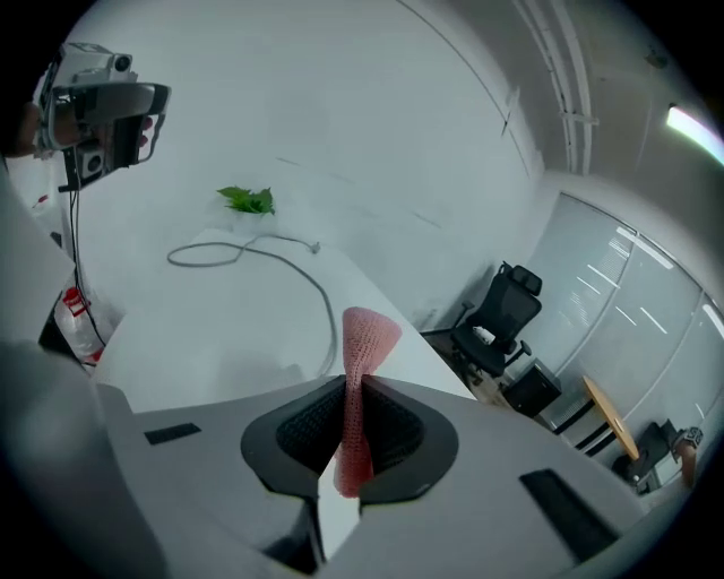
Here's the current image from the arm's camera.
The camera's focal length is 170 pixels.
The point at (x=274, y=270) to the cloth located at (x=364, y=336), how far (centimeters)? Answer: 41.1 centimeters.
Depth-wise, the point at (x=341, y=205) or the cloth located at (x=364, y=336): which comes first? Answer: The cloth located at (x=364, y=336).
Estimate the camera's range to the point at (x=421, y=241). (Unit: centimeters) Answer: 106.0 centimeters.
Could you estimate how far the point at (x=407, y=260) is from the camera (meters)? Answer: 1.100 meters.
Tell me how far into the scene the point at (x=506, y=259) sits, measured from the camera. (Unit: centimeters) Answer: 186.0 centimeters.
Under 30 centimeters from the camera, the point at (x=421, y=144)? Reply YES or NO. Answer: NO.
